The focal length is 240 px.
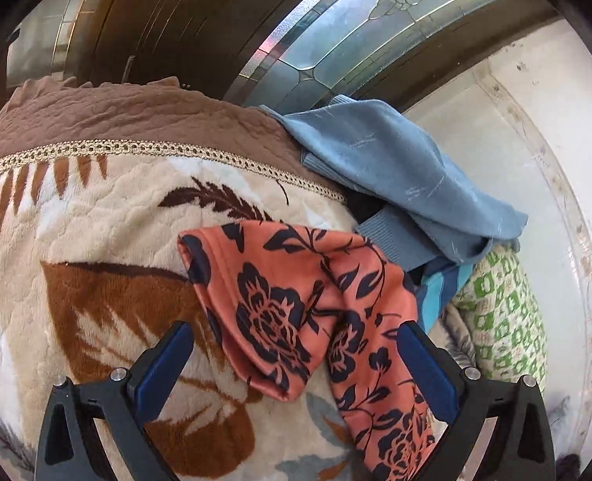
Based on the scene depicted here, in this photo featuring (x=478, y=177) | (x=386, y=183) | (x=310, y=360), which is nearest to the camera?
(x=310, y=360)

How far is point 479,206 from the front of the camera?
0.277 m

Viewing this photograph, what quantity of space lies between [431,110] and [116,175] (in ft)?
3.467

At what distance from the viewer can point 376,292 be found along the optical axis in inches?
7.03

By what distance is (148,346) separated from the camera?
0.103m

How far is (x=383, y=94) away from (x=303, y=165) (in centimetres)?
67.1

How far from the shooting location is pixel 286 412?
5.58 inches

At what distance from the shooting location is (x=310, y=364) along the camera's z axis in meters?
0.148

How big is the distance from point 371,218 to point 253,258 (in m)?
0.198

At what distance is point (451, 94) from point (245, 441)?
1.131 m

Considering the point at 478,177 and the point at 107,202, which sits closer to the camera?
the point at 107,202

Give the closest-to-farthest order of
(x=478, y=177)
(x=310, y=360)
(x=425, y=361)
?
(x=425, y=361), (x=310, y=360), (x=478, y=177)

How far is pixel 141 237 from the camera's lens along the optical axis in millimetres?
125

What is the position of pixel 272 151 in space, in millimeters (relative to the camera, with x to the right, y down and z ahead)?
(-26, -101, 259)

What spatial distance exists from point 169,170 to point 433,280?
360 mm

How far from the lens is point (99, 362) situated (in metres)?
0.080

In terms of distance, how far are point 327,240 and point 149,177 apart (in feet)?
0.464

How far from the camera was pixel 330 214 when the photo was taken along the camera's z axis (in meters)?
0.280

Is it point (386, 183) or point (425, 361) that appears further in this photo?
point (386, 183)

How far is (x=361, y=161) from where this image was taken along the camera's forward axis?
0.946ft

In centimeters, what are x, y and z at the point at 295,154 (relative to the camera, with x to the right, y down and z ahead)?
(0.0, -10.9, 28.9)

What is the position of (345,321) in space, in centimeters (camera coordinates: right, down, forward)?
(3.8, 6.2, 17.3)

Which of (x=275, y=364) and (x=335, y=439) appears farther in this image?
(x=335, y=439)
